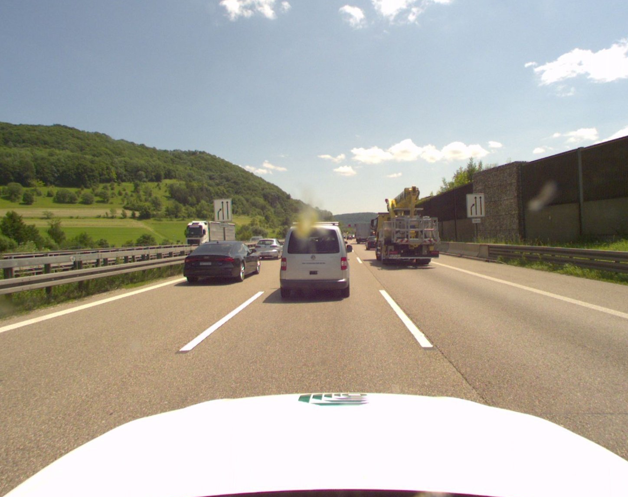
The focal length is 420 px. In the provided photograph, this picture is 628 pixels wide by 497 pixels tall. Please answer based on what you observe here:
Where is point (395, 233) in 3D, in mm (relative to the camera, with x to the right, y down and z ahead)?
(3705, -663, 18913)

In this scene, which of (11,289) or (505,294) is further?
(505,294)

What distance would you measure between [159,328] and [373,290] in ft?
20.0

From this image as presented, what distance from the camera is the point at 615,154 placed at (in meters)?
19.5

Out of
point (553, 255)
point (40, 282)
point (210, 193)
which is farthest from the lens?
point (210, 193)

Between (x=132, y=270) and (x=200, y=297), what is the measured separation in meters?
4.88

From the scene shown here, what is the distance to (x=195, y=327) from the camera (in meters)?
7.26

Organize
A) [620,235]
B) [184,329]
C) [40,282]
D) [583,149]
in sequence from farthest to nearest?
[583,149], [620,235], [40,282], [184,329]

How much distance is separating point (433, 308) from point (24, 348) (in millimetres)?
6938

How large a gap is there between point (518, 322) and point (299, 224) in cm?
623

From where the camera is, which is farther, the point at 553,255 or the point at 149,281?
the point at 553,255

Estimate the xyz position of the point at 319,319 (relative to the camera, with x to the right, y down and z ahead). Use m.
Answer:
(0.12, 1.26, 7.61)

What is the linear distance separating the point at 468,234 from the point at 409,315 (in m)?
28.0

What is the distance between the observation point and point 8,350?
20.0 ft

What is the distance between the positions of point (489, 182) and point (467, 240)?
458 centimetres

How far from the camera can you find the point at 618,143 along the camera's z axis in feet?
62.9

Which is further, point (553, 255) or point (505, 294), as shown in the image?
point (553, 255)

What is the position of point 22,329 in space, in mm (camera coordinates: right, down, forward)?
(-5000, 1361, 7458)

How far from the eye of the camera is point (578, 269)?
14.1 m

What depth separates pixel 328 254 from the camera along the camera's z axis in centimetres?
981

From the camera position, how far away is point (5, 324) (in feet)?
26.1

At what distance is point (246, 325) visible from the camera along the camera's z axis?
733cm

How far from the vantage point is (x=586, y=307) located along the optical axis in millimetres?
8233
